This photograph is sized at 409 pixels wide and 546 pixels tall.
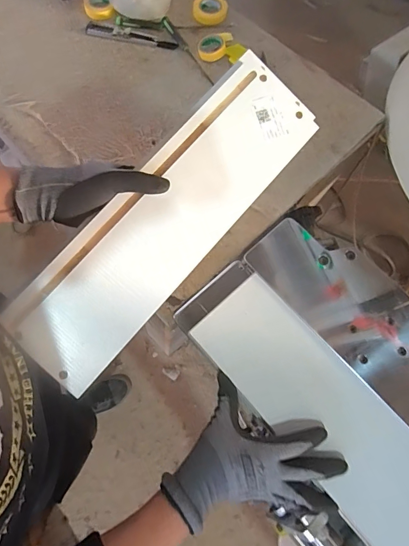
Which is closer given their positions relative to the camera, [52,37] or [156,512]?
[156,512]

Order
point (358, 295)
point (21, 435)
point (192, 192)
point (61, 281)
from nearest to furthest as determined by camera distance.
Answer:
point (21, 435) → point (61, 281) → point (192, 192) → point (358, 295)

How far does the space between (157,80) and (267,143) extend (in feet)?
1.036

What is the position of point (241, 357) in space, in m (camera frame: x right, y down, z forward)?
(0.041, 0.108, 0.527)

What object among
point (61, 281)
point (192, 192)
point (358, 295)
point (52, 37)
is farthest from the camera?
point (358, 295)

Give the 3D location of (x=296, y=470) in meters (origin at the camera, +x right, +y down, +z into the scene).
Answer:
(0.100, 0.226, 0.480)

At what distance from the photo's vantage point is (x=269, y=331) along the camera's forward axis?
540 millimetres

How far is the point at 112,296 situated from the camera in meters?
0.432

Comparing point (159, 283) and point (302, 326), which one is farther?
point (302, 326)

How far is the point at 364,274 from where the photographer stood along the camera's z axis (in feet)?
2.884

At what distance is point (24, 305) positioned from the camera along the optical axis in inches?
15.95

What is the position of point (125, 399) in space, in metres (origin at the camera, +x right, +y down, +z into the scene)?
(-0.314, 0.455, 1.408)

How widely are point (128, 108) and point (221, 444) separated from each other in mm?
551

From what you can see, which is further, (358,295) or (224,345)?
(358,295)

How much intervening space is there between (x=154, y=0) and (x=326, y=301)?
73.1 centimetres

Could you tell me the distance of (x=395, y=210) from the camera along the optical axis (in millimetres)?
1536

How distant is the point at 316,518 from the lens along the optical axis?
52.9 centimetres

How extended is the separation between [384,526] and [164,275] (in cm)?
38.7

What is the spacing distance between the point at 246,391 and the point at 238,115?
0.355 metres

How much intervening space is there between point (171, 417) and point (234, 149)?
118.2cm

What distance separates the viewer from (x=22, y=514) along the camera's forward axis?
1.010ft

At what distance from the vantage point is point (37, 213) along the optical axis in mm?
412

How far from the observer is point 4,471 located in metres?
0.276
